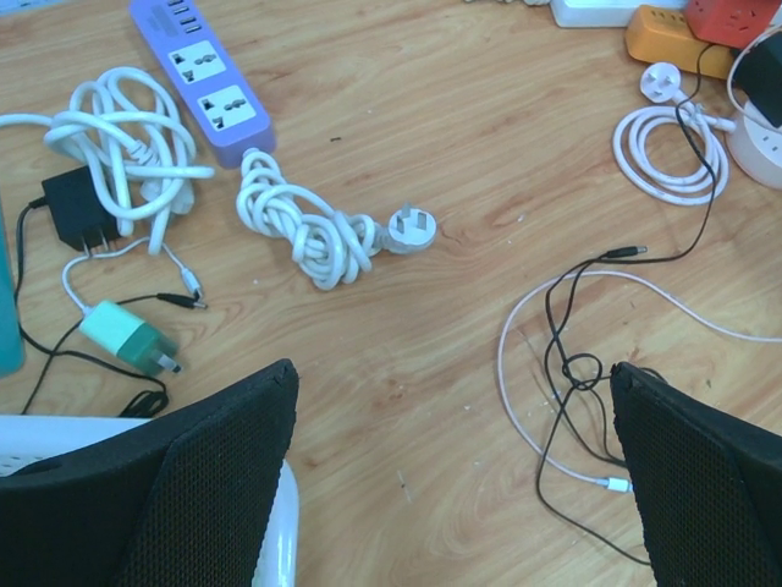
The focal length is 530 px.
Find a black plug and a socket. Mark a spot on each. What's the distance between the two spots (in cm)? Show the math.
Black plug: pixel (86, 223), depth ≈ 36.1 cm
Socket: pixel (236, 121), depth ≈ 40.2 cm
Difference in the image plane ≈ 12.1 cm
Depth difference = 40.2 − 36.1 = 4.1 cm
Straight-line distance = √(difference in the image plane² + depth difference²) = √(12.1² + 4.1²) = 12.8 cm
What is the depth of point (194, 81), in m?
0.408
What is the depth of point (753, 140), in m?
0.491
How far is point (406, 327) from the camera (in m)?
0.403
